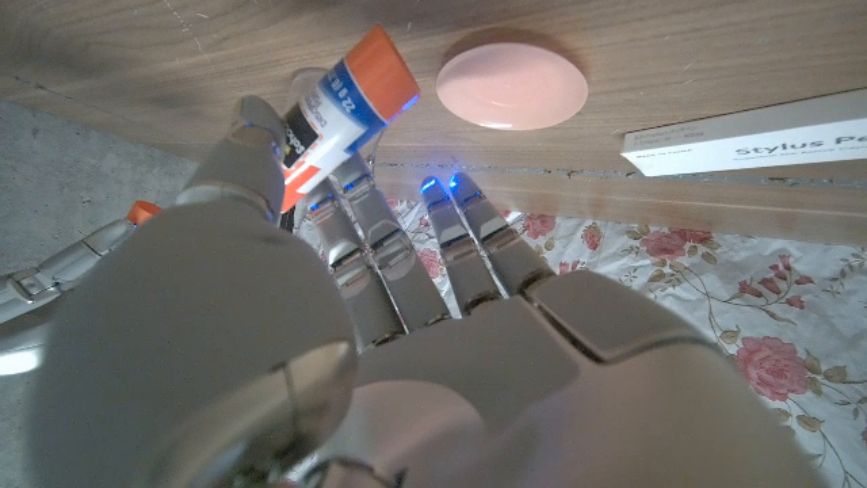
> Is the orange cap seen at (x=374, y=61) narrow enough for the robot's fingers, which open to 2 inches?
Yes.
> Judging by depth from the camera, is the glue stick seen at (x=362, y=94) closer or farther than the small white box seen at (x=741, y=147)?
closer
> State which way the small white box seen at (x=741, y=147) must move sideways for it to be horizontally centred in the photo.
left
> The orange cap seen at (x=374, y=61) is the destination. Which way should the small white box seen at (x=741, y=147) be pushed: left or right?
left
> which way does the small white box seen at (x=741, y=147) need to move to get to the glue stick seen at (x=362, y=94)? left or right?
left
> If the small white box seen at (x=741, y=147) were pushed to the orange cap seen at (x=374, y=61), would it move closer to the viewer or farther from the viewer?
closer
